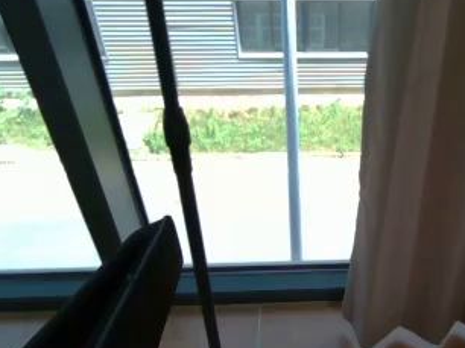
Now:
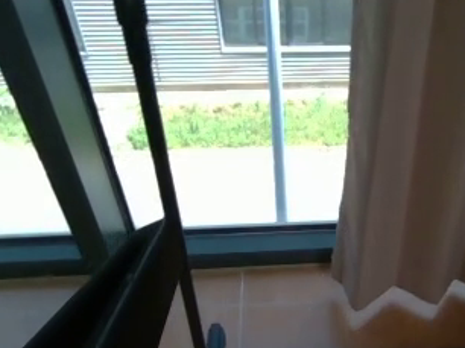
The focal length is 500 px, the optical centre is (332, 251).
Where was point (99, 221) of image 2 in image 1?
[121, 233]
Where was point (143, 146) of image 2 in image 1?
[160, 150]
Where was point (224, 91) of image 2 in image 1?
[239, 96]
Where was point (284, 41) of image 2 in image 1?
[301, 47]
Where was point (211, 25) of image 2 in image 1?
[229, 31]
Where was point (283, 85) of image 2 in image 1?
[298, 91]
